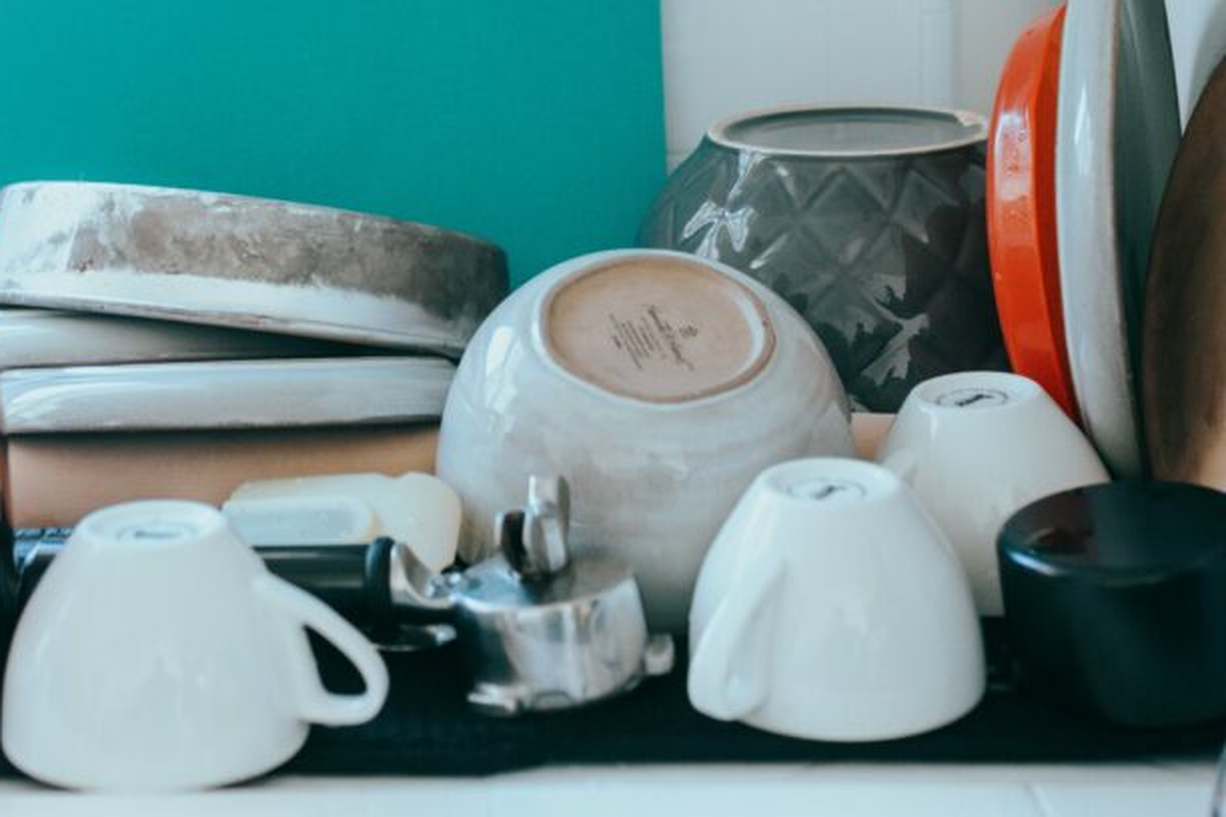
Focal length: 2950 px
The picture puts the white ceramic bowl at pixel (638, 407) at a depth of one hundred four centimetres.
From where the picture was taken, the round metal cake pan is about one hundred fifteen centimetres away.
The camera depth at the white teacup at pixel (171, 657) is ninety-three centimetres.
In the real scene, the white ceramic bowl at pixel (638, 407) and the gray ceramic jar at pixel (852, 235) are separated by nineteen centimetres, point to point.
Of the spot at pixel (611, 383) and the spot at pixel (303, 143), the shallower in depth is the spot at pixel (611, 383).
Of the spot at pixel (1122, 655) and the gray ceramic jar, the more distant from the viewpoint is the gray ceramic jar.
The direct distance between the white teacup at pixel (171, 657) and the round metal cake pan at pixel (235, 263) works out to twenty-six centimetres.
